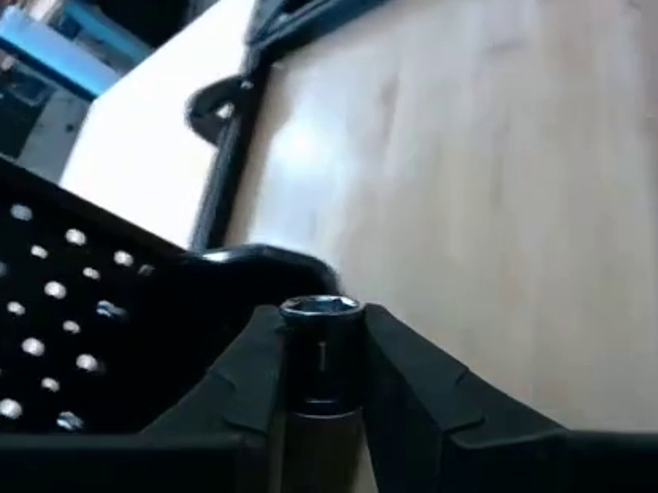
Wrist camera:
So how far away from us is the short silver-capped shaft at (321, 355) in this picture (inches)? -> Approximately 3.5 in.
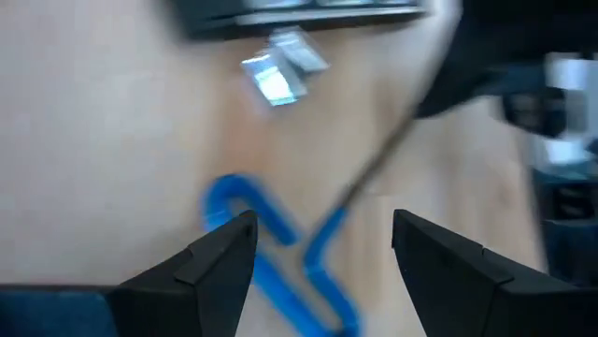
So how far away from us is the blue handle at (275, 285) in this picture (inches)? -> Approximately 5.3 in.
